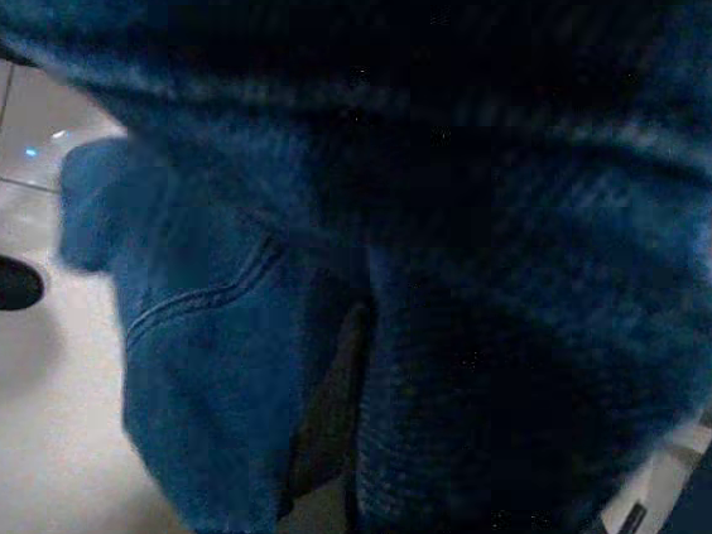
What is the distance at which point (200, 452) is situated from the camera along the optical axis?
12.2 cm

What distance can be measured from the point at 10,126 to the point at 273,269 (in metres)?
0.609

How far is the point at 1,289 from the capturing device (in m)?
0.566

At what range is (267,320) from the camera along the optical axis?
120 millimetres

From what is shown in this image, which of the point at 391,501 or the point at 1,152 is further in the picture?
the point at 1,152

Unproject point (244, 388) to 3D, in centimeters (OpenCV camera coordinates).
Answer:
(-2.6, 2.8, 11.9)

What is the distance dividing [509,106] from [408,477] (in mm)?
43

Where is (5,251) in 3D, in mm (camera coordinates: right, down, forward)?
(-396, -17, 581)

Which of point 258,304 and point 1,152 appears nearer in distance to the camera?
point 258,304

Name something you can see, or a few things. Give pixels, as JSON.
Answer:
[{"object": "denim", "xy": [383, 294]}]

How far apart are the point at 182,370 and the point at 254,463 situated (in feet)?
0.098

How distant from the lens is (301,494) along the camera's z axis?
0.065 m

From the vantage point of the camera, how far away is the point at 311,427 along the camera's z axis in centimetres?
7.3

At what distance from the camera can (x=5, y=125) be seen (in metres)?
0.575

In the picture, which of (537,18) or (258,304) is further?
(258,304)

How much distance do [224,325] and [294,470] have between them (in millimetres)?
61

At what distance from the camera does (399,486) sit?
0.058 meters

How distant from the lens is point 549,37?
0.179ft
